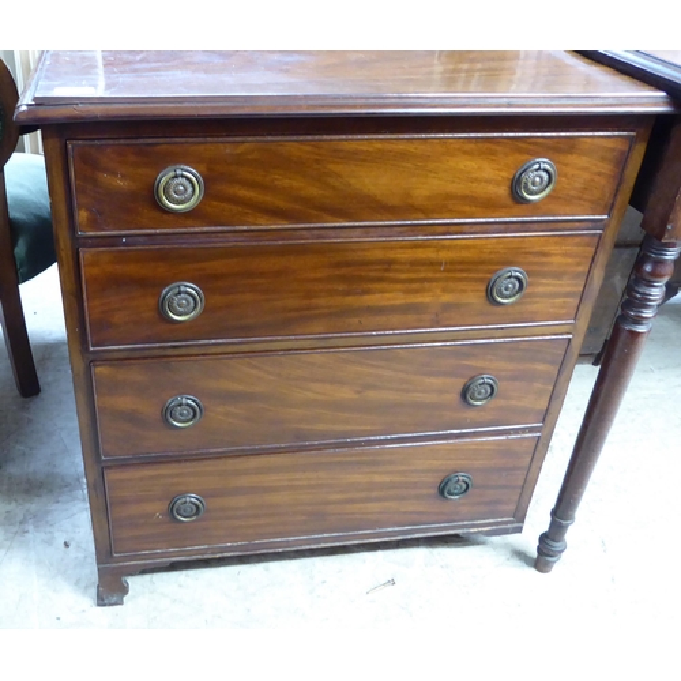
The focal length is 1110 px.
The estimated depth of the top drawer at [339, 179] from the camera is 132.1 centimetres.
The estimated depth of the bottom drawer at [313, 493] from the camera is 160.6 centimetres.
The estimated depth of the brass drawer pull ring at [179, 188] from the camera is 128.4 centimetres.
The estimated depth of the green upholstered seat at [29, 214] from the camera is 173.8 centimetres.
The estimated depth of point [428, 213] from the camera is 137.1 centimetres.
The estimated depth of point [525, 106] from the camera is 129.5 centimetres.
